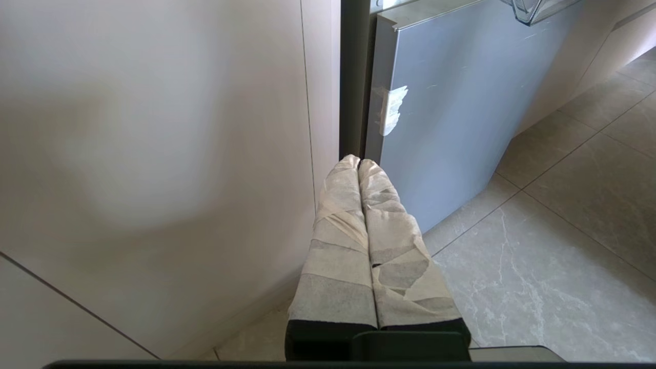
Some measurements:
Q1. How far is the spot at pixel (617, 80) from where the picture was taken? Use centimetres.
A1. 173.2 centimetres.

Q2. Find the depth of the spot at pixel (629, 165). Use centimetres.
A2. 137.5 centimetres.

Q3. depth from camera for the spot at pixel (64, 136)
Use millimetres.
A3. 368 millimetres.

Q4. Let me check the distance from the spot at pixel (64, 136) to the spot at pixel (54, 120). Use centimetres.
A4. 2.0 centimetres.

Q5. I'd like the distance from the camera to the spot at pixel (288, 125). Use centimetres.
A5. 57.0 centimetres.

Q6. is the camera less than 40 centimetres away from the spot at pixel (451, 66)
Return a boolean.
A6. False

